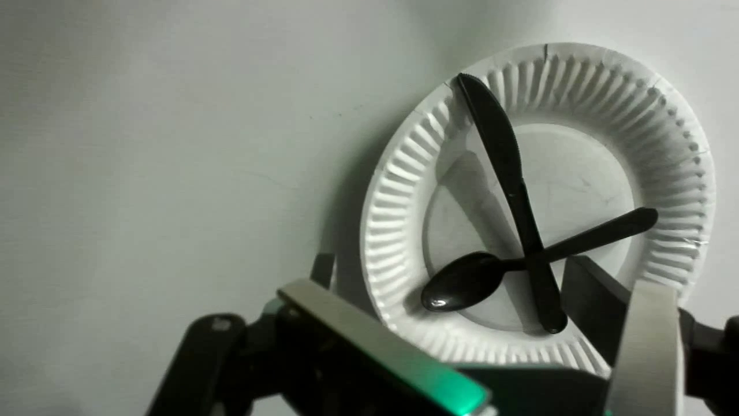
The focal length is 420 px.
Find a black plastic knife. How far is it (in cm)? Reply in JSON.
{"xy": [486, 110], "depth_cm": 23.8}
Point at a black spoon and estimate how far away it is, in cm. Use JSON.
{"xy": [465, 282], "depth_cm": 27.0}
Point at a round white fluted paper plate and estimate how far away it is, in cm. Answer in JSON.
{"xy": [612, 137], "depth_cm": 25.8}
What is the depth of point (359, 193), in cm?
26.7
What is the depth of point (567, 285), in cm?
15.9
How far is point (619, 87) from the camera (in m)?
0.240
